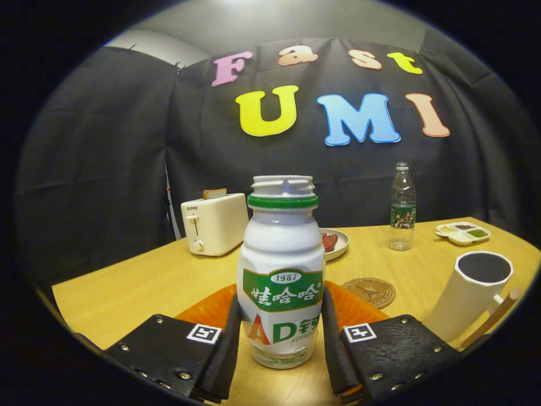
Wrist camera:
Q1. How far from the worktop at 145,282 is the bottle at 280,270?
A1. 35.7 centimeters

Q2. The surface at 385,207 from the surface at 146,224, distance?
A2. 102.2 centimeters

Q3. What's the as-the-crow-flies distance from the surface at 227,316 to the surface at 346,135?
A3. 78.0 centimeters

